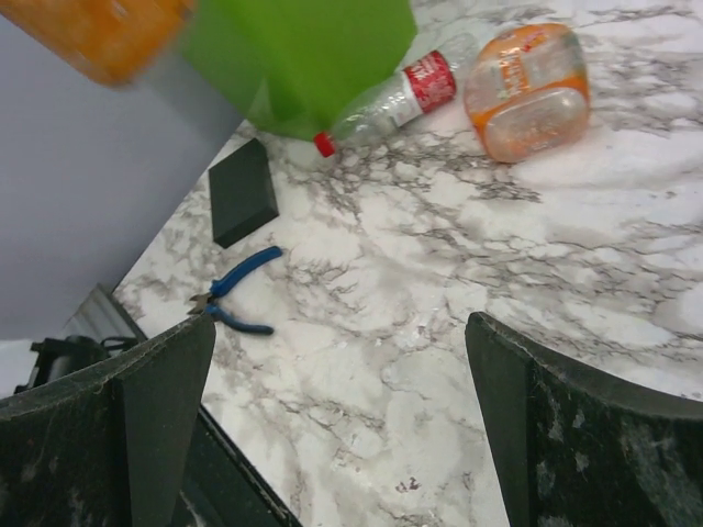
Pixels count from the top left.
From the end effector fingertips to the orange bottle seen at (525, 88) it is 384 millimetres.
